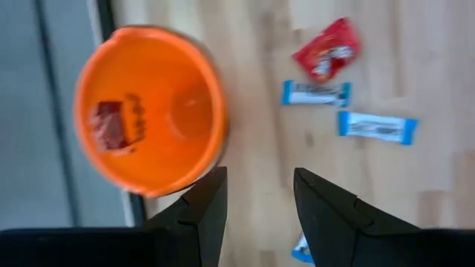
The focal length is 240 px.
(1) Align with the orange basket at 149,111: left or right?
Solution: left
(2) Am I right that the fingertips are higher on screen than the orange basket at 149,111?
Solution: no
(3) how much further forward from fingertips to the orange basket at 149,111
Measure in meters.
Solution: 0.243
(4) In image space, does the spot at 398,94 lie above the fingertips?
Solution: yes
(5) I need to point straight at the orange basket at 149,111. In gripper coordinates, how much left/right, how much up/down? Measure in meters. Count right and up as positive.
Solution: -0.142, -0.031
